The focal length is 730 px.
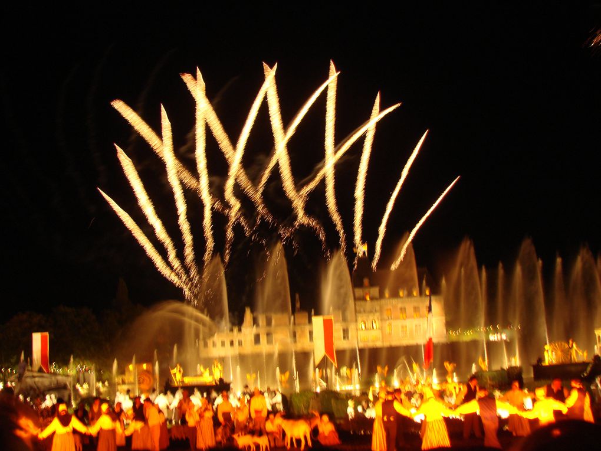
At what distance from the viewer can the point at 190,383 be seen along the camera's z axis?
128 feet

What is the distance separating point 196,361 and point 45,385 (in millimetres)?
43176

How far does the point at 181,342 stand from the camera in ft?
234

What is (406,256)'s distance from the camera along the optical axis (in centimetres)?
7938

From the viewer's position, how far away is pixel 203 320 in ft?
247

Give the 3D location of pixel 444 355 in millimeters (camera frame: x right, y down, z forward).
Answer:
(12763, 11489, 64318)

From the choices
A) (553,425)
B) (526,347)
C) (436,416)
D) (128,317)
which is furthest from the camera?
(128,317)

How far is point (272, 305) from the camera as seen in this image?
71186mm

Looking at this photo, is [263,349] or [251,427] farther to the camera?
[263,349]

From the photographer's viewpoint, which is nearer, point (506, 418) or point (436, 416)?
point (436, 416)

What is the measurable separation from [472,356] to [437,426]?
5407cm

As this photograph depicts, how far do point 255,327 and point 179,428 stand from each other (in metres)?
61.2

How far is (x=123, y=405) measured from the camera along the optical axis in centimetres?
2426

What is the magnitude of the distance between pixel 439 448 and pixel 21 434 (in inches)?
79.7

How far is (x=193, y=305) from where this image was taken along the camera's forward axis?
7518 cm

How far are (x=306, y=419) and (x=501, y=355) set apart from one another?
51870mm

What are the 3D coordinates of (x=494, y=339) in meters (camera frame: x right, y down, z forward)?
(17.76, 10.45, 66.63)

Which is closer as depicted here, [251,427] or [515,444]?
[515,444]

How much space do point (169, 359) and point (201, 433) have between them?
5413 cm

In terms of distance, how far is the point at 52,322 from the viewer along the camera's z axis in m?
61.9

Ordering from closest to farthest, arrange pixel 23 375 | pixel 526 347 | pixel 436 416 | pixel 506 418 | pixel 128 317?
1. pixel 436 416
2. pixel 506 418
3. pixel 23 375
4. pixel 526 347
5. pixel 128 317

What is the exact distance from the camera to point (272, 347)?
7656cm

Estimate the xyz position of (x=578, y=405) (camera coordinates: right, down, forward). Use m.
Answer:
(4.77, 3.08, 12.50)
